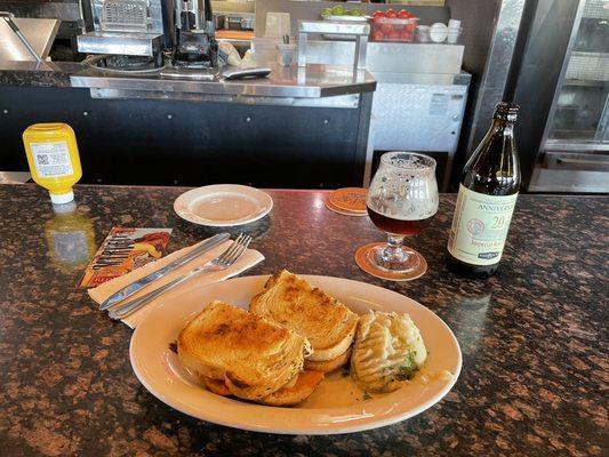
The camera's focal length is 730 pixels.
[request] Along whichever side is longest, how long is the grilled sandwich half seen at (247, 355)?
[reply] 13.5 centimeters
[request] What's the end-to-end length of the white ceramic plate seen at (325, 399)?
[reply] 30.5 centimeters
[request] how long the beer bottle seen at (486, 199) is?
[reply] 20.5 centimeters
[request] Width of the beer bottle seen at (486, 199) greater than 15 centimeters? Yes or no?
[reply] no
